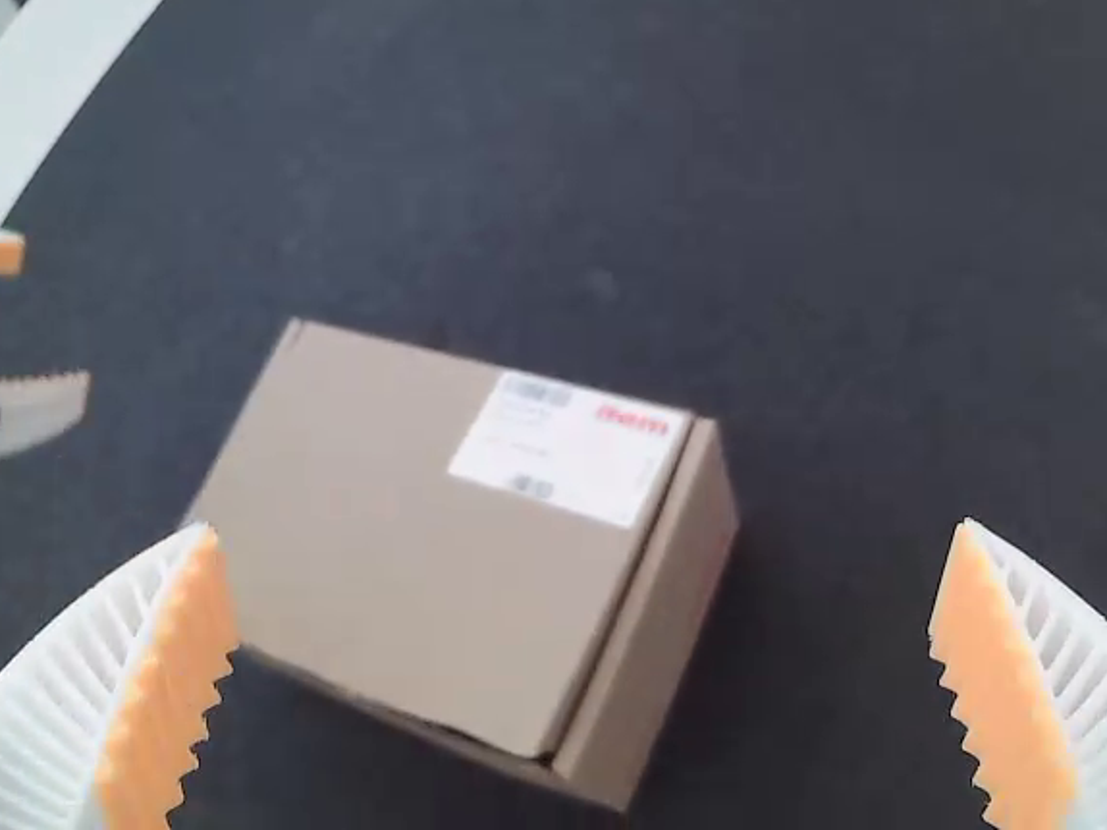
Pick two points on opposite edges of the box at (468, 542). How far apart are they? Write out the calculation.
Actual size ~ 19.4 cm
Opposite edges: (223, 448), (700, 631)
Size in the image = sqrt((700 - 223)**2 + (631 - 448)**2) = 511 px
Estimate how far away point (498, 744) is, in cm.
30.1
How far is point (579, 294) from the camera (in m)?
0.502
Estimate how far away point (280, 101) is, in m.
0.644
